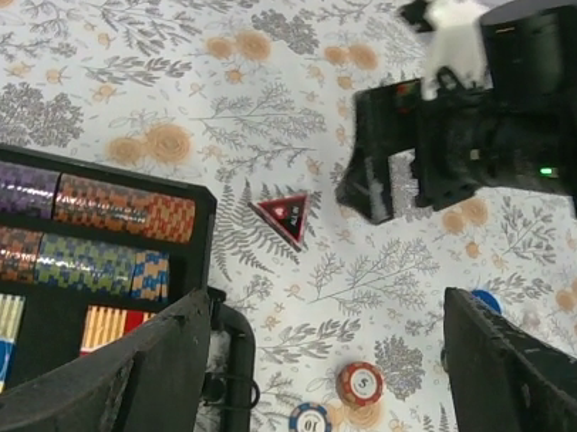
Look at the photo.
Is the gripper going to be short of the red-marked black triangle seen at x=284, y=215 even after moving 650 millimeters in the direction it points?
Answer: no
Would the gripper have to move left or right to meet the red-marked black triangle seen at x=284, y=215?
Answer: left
